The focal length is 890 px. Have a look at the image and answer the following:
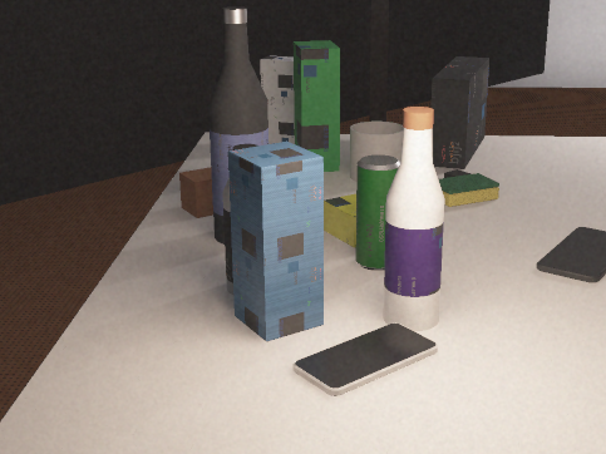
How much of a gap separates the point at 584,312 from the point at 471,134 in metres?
0.582

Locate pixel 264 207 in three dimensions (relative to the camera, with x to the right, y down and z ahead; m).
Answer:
(-0.038, -0.019, 0.864)

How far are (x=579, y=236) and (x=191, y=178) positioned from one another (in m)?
0.536

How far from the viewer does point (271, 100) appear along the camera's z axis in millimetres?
1576

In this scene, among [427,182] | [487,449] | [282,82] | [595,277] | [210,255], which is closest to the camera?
[487,449]

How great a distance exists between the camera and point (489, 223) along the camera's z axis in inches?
48.48

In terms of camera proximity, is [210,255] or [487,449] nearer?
[487,449]

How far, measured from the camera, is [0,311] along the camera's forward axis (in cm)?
271.5

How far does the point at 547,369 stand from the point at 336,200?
0.430m

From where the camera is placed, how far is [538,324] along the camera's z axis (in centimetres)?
94.7

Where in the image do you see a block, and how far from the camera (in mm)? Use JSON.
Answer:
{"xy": [197, 192], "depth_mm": 1251}

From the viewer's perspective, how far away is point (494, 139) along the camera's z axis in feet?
5.392

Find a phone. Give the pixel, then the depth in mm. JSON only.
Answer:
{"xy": [586, 255], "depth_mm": 1102}

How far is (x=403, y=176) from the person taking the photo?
0.891 m

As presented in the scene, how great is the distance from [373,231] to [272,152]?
216 mm

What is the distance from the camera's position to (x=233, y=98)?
109.7 cm

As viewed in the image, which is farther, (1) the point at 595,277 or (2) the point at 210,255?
(2) the point at 210,255

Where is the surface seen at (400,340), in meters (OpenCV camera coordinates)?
(0.099, 0.115, 0.899)

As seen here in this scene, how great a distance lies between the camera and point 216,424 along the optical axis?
2.547 ft

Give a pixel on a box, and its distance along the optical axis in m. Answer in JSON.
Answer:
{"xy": [318, 99], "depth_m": 1.419}
